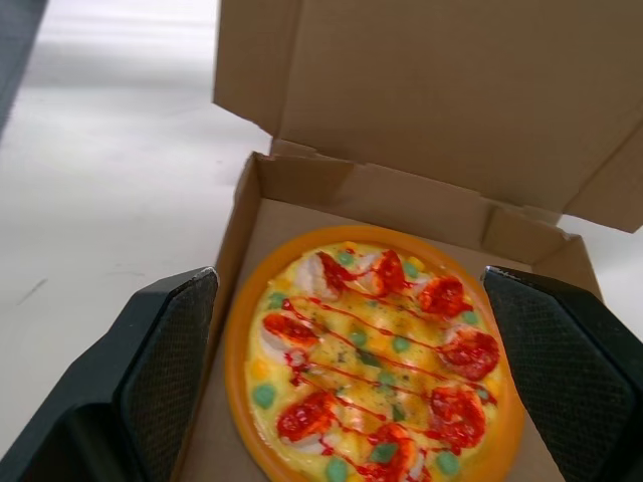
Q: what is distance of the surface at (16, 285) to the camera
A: 21.0 cm.
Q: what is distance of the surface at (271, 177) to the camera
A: 25.2 cm.
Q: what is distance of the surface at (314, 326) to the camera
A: 20.8 cm.
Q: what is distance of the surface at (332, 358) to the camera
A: 20.0 cm.
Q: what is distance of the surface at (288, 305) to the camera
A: 21.2 cm.
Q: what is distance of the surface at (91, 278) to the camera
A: 22.1 cm.
